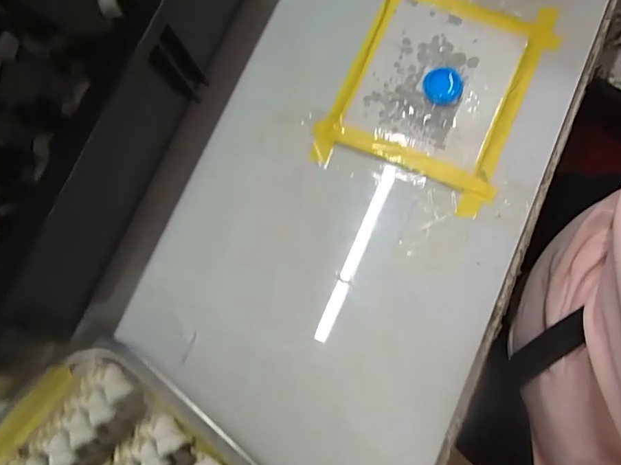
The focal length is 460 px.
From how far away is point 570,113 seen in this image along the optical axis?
1.097 ft

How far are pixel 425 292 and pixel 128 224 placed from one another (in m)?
0.224

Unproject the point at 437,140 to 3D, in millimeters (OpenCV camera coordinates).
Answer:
(99, -70, 343)

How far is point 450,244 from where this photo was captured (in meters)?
0.326

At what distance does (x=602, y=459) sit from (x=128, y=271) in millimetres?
390

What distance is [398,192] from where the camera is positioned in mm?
342

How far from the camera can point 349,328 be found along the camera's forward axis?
33.6 cm

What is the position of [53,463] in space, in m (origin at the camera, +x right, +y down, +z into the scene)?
(-0.161, 0.149, 0.310)

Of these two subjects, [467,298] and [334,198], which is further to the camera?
[334,198]

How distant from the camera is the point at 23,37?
1.288 ft

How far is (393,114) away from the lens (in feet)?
1.160

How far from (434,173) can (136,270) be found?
0.771 feet

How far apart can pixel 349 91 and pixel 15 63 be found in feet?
0.843

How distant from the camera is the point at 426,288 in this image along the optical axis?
329mm

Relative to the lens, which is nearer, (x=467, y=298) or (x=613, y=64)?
(x=467, y=298)

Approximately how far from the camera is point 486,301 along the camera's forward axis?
1.033 feet

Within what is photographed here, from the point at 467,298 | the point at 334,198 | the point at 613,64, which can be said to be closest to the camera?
the point at 467,298

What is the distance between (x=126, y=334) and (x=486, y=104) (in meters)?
0.311

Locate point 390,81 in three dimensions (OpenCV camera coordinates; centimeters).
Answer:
(6.5, -11.8, 36.2)

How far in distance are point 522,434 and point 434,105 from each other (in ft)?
1.231

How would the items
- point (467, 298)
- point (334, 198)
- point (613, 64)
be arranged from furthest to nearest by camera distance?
point (613, 64)
point (334, 198)
point (467, 298)

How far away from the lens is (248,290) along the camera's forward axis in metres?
0.341
